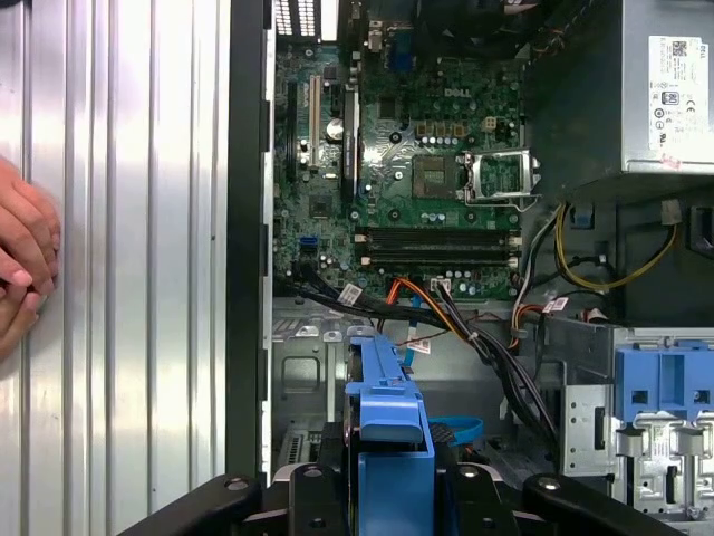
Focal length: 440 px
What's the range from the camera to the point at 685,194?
In camera coordinates, the point at 685,194 has a depth of 34.7 centimeters.
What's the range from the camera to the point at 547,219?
In camera coordinates, the point at 547,219 has a depth of 44.6 centimeters.
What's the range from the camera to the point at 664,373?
In camera coordinates, the point at 664,373 has a depth of 28.8 centimeters.
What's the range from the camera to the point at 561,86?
In camera coordinates, the point at 561,86 has a depth of 37.4 centimeters.
